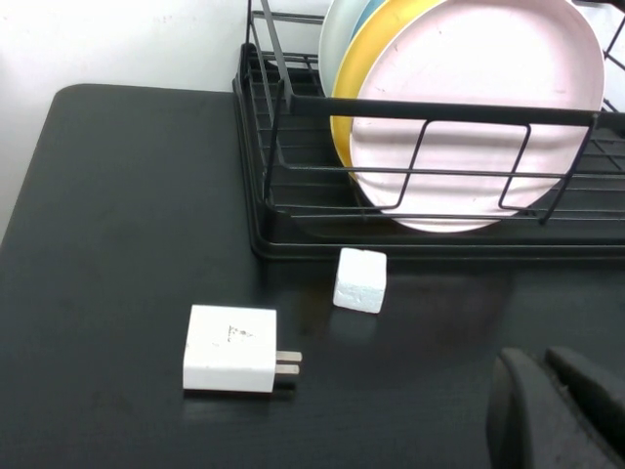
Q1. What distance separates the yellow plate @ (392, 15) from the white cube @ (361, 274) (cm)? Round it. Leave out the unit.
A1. 19

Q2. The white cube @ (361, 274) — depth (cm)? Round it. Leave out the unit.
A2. 42

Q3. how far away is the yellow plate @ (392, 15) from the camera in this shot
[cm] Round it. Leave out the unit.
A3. 43

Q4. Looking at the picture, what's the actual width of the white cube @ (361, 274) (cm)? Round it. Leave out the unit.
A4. 3

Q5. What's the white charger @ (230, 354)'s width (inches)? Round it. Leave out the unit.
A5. 3

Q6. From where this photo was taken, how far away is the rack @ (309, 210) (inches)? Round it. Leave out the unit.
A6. 19

